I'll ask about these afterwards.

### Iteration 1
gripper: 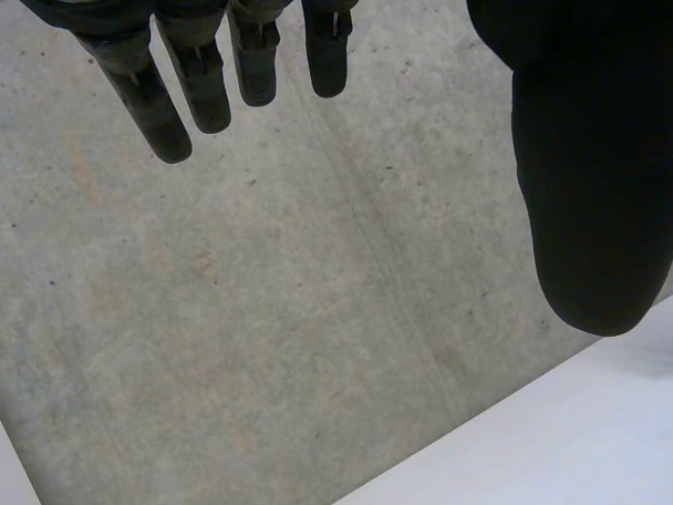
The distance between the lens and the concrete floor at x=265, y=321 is 654 mm.

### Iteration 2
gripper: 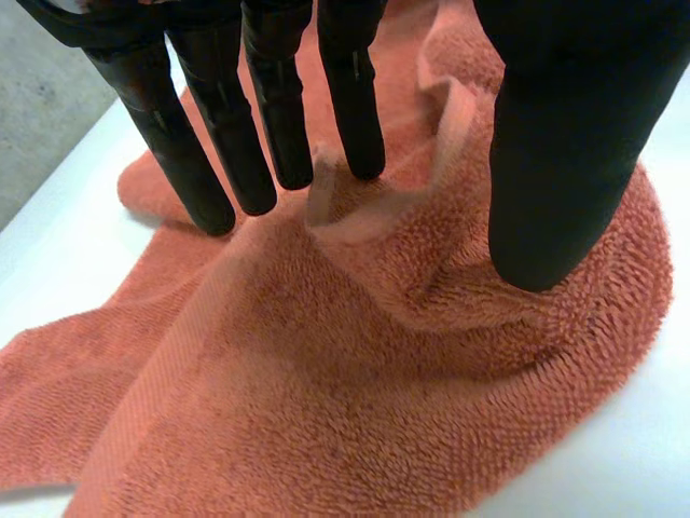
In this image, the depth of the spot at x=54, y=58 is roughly 630 mm.
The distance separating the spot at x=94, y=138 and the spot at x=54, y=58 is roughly 146 mm.
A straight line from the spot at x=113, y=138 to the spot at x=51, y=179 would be 129 mm long.
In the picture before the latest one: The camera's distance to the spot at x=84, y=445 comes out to 594 mm.
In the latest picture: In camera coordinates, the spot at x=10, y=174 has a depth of 574 mm.
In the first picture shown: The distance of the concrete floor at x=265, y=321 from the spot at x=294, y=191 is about 206 mm.
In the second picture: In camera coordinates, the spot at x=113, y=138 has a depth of 550 mm.
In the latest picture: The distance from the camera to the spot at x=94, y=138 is 610 mm.
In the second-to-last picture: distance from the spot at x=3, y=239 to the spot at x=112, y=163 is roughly 174 mm
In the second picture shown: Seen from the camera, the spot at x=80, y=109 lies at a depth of 657 mm.
